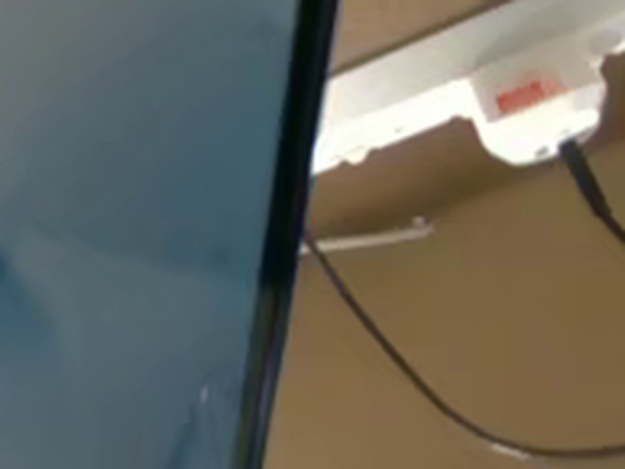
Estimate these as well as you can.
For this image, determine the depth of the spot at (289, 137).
Around 6.9 cm.
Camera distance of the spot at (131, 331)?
Maybe 7.4 cm.
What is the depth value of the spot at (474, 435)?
It's about 84.5 cm away.
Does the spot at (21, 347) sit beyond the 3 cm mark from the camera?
Yes.
